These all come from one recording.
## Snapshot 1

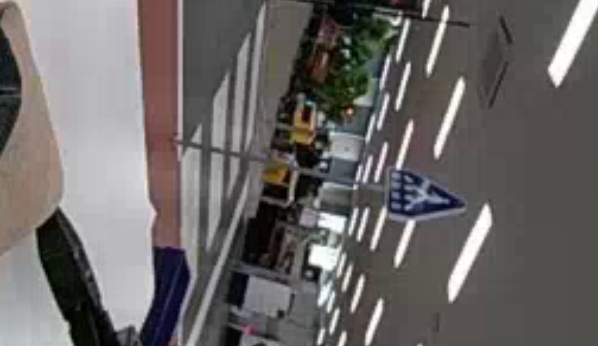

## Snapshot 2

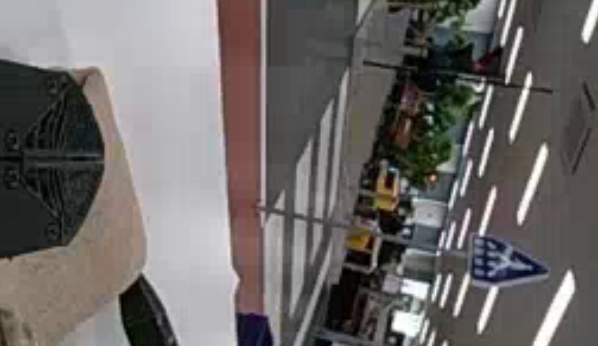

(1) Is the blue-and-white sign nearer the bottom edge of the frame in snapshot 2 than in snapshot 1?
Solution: Yes
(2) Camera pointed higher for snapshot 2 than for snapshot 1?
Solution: Yes
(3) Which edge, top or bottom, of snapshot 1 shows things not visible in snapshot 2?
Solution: Bottom
